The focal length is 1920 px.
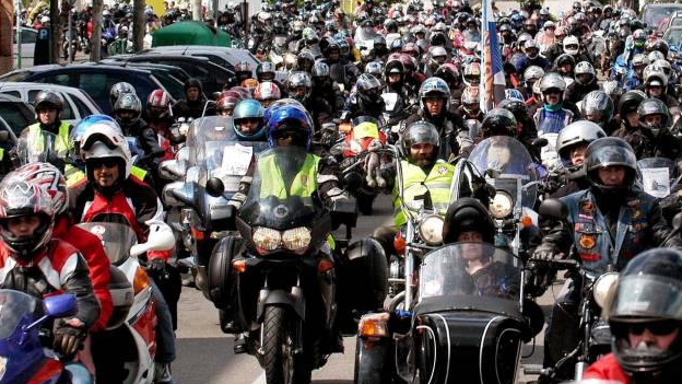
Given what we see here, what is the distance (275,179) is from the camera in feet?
34.8

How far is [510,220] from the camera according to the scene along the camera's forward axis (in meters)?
10.0

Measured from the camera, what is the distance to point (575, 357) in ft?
28.3

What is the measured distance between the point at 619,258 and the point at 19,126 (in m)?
10.0

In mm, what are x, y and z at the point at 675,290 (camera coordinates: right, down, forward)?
(926, 272, 5307)

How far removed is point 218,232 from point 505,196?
357cm

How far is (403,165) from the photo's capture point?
1215cm

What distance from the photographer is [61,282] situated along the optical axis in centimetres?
770

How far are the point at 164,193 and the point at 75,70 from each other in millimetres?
10526

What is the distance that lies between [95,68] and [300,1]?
47.8 m

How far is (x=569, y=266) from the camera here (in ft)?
29.7

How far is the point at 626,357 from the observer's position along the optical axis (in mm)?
5314

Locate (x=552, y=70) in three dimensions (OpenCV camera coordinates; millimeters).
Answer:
(2741, -1572, 24854)

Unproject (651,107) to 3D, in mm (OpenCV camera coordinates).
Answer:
(2577, -697, 15901)

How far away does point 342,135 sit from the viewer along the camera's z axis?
19.7 meters

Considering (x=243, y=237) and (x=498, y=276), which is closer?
(x=498, y=276)

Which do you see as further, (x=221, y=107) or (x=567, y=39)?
(x=567, y=39)

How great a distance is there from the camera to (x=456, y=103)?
22.7 metres

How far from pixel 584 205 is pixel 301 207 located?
1.77 meters

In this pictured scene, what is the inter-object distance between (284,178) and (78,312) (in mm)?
3204

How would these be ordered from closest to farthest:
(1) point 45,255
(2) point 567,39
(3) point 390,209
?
1. (1) point 45,255
2. (3) point 390,209
3. (2) point 567,39

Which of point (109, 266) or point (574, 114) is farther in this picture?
point (574, 114)

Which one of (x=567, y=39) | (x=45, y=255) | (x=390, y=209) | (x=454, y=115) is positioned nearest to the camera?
(x=45, y=255)
